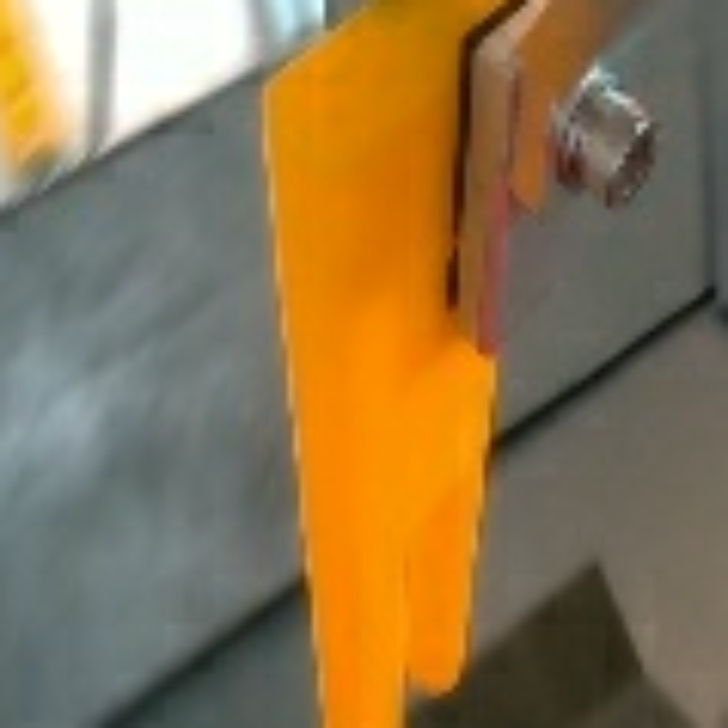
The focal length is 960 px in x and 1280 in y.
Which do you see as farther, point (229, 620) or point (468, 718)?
point (229, 620)

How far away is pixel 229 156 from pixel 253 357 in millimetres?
87

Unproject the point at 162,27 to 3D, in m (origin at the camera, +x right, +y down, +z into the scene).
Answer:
(-0.127, -0.159, 0.618)

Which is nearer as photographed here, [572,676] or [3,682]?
[572,676]

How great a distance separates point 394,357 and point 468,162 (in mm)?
25

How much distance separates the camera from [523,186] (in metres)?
0.12

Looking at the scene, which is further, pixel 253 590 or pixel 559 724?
pixel 253 590

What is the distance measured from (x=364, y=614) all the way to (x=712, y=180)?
0.46 meters

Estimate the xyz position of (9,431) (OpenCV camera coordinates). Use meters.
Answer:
(-0.174, 0.025, 0.474)

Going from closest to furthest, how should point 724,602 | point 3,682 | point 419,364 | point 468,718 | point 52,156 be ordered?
point 419,364, point 468,718, point 724,602, point 3,682, point 52,156

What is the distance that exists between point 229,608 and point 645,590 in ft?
0.65

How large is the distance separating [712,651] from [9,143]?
16.82 inches

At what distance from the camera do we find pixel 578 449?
0.50 metres

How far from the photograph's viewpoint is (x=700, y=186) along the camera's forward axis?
0.57 metres

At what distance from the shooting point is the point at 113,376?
488mm

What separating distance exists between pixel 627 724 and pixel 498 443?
17.1 cm

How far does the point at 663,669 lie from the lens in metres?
0.39

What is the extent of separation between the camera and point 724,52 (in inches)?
22.36

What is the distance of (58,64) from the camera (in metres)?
0.60

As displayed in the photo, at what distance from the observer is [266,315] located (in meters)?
0.51

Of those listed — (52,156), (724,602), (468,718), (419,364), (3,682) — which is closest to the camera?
(419,364)

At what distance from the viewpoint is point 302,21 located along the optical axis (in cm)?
62.0

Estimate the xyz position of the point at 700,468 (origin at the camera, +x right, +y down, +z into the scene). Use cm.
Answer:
(16.6, 3.9, 46.6)
